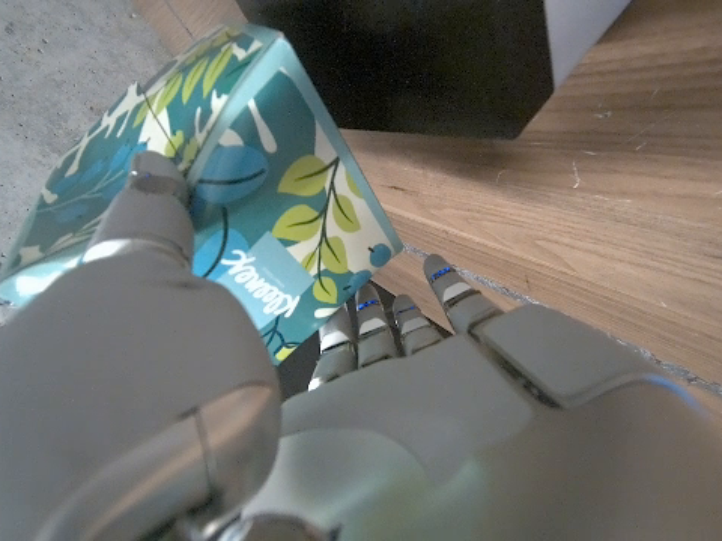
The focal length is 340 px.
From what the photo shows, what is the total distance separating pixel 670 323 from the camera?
23.6 cm

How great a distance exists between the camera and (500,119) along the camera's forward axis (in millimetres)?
117

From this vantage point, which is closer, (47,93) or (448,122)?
(448,122)

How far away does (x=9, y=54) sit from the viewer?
0.629 m

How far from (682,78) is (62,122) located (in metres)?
0.942

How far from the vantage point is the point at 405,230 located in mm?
482

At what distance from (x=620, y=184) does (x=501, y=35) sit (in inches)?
5.53

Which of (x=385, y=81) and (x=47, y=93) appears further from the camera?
(x=47, y=93)

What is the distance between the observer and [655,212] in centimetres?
18.7

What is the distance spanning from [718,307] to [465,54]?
21.9 cm

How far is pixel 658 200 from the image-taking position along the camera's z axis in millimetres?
181

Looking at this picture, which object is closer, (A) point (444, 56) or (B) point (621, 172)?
(A) point (444, 56)

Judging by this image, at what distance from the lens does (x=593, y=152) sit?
190 millimetres

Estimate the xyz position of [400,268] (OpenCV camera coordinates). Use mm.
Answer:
(75, -3, 623)

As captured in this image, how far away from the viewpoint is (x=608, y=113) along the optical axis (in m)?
0.169

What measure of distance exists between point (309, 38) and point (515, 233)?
219 mm

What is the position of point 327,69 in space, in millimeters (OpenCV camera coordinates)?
(-17, -94, 173)
